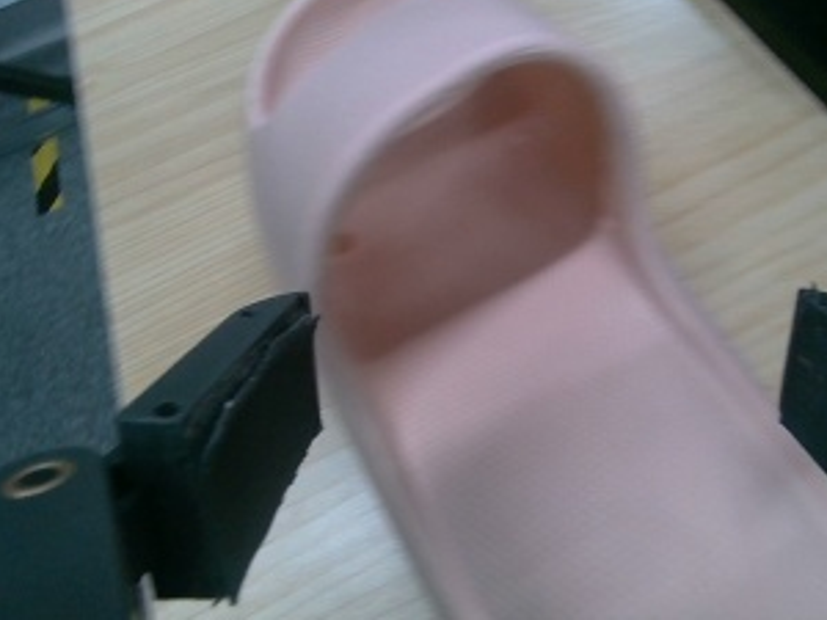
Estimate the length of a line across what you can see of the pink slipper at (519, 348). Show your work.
Physical size ≈ 10.1 cm
Opposite edges: (356, 442), (665, 266)
Size in pixels = √((665 − 356)² + (442 − 266)²) = 356 px
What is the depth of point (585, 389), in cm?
16.3
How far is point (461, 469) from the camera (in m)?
0.158
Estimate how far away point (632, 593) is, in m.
0.140
